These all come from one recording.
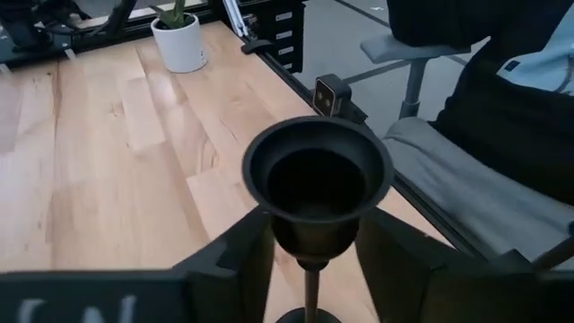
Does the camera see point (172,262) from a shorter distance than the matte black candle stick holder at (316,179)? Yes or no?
no
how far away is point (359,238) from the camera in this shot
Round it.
approximately 10 cm
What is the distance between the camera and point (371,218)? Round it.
approximately 9 cm
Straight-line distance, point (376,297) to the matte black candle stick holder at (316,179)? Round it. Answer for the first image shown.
approximately 4 cm
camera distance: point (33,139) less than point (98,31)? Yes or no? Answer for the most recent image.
yes
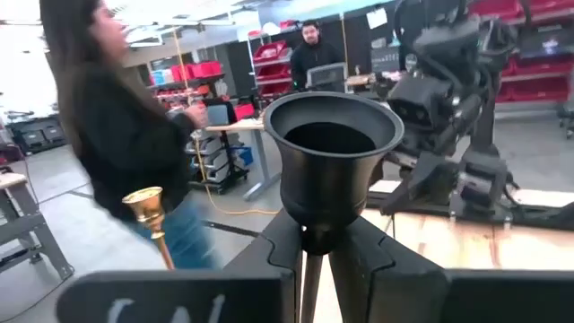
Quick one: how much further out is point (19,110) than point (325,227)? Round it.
approximately 464 cm
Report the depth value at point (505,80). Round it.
approximately 368 cm
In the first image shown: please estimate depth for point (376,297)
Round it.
approximately 9 cm
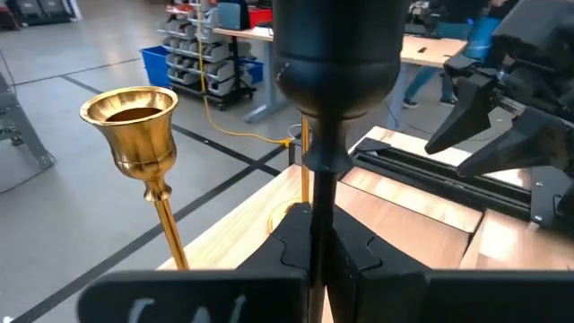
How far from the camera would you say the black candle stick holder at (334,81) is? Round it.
approximately 7 cm
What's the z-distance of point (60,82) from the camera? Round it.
approximately 347 cm
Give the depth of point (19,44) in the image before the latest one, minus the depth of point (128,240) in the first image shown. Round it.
423 cm
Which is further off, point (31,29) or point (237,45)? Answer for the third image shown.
point (31,29)
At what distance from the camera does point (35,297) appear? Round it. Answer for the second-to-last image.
approximately 200 cm
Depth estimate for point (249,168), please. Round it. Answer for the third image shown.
approximately 208 cm
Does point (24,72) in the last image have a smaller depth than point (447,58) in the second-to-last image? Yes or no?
no
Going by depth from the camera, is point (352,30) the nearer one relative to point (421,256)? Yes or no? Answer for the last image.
yes
